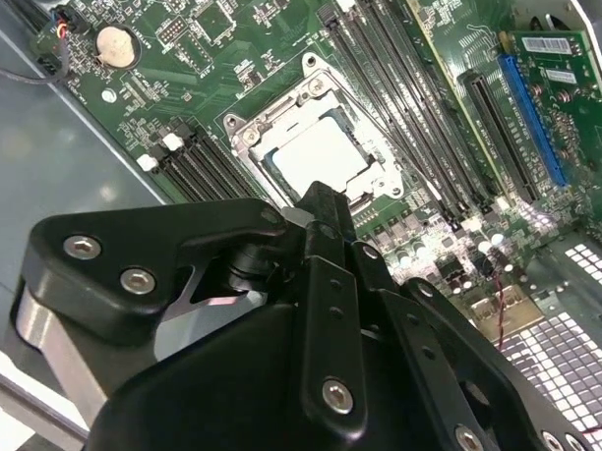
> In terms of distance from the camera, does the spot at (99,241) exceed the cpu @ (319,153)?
No.
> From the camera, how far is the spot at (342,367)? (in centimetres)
7.0
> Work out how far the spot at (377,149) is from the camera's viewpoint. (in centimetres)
23.6
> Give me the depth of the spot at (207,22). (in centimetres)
20.6
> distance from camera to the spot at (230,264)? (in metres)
0.108
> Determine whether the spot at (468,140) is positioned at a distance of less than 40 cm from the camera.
Yes.
